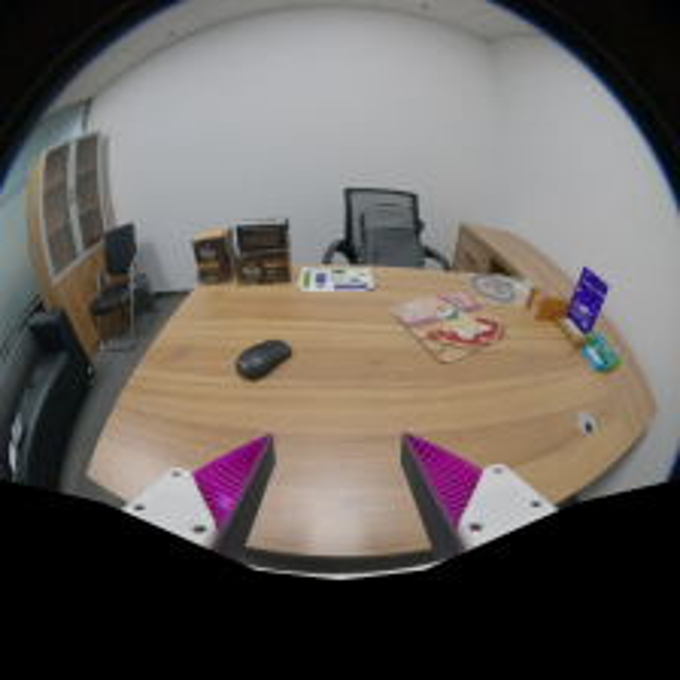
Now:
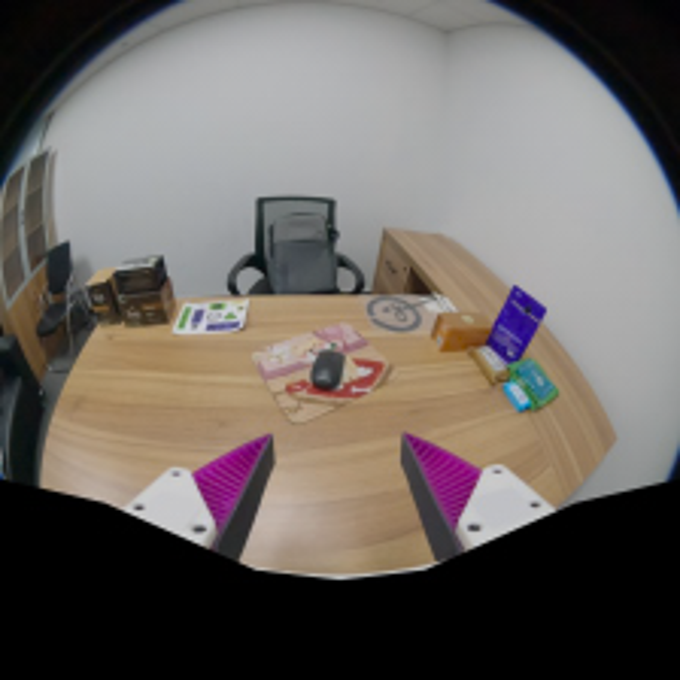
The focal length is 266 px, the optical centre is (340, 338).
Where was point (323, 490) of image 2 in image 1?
[479, 416]
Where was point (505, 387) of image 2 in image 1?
[584, 349]
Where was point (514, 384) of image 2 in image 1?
[590, 348]
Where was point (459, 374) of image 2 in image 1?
[552, 337]
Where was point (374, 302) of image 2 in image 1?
[476, 278]
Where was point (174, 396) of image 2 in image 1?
[317, 340]
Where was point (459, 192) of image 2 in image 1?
[522, 192]
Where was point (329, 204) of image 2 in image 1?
[412, 198]
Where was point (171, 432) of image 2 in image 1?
[321, 371]
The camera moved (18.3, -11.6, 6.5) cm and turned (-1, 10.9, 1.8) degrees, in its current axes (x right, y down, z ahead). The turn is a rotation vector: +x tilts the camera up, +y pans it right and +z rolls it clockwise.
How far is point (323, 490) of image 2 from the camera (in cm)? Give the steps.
Match in image 1: (479, 416)
Lens distortion: too large to triangulate
Depth ≈ 35.9 cm
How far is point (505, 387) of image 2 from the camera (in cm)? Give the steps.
Match in image 1: (584, 349)
Lens distortion: too large to triangulate
Depth ≈ 55.5 cm
